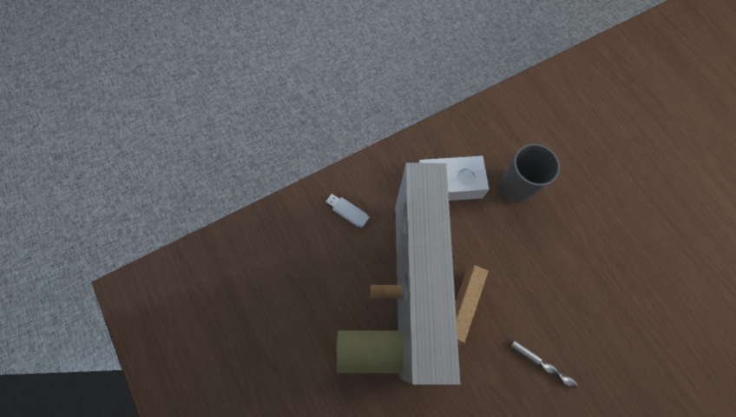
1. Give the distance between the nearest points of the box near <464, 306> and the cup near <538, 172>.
99mm.
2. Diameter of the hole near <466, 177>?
21mm.
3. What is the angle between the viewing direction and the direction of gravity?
19 degrees.
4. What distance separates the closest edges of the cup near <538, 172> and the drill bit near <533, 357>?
158mm.
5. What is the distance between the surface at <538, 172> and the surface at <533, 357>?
205mm.
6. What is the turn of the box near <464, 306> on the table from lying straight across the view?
67 degrees.
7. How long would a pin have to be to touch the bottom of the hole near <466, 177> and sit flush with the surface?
4mm.
